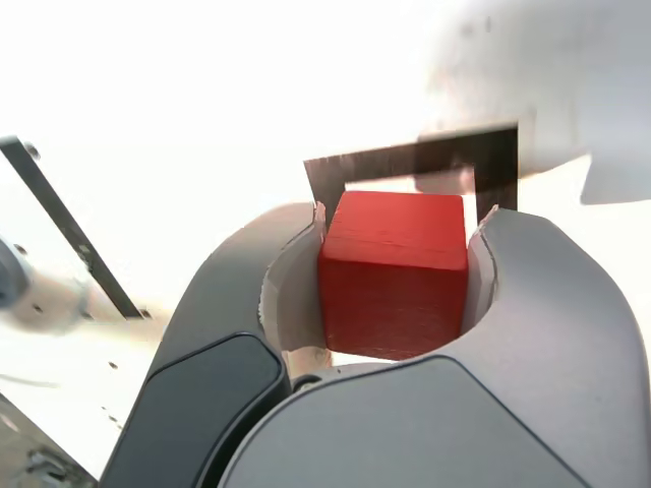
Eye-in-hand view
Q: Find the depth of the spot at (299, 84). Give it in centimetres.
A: 17.8 cm
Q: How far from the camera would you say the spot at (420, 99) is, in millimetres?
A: 169 mm
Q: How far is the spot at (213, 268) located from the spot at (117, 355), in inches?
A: 12.8 in
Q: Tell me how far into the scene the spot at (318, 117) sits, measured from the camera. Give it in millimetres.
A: 184 mm
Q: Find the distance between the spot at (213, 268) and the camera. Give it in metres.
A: 0.091 m
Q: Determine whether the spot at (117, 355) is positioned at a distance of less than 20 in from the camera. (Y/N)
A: Y
